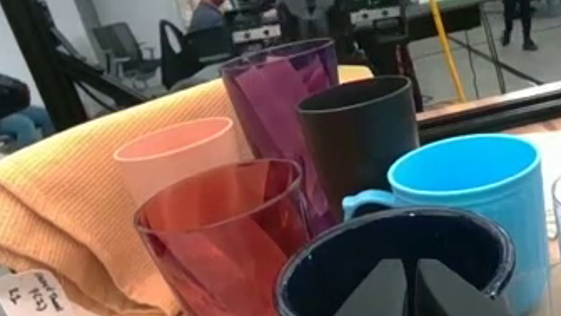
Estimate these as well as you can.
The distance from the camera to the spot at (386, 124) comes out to 13.1 in.
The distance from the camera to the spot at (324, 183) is 13.8 in.
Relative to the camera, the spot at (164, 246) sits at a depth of 10.5 in.
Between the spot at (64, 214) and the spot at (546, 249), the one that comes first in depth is the spot at (546, 249).
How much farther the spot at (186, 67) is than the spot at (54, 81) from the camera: 109.1 in.
